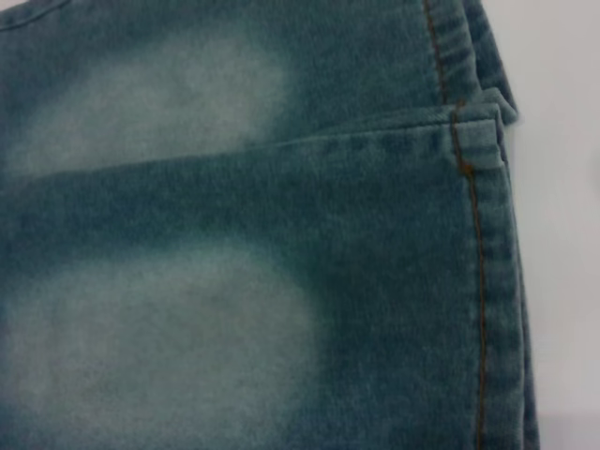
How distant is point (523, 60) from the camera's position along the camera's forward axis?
240 mm

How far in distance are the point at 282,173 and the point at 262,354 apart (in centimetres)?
7.8

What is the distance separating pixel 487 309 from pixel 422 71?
108 mm

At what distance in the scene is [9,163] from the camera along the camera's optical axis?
337 mm

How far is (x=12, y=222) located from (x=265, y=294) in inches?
5.73

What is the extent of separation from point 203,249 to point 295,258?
4.5 cm

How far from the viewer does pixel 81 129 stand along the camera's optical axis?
1.060ft

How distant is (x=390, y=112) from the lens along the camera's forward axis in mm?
250

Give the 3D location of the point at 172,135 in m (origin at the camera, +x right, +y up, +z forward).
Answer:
(-0.070, 0.048, 0.297)

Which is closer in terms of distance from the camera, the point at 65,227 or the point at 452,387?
the point at 452,387

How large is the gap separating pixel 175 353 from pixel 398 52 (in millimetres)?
170

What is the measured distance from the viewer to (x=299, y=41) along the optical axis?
11.20 inches

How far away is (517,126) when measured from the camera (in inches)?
9.13

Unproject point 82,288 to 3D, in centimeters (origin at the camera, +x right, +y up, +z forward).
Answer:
(-11.0, -3.1, 28.2)

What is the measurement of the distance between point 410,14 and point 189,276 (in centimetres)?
15.8

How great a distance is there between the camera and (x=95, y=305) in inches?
10.96

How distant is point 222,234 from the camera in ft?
0.85

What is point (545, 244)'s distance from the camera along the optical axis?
0.21m

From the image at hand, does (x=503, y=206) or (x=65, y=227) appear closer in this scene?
(x=503, y=206)

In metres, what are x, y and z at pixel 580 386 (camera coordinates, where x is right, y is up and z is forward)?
(0.094, -0.055, 0.196)

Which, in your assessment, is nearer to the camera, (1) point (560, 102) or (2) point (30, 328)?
(1) point (560, 102)
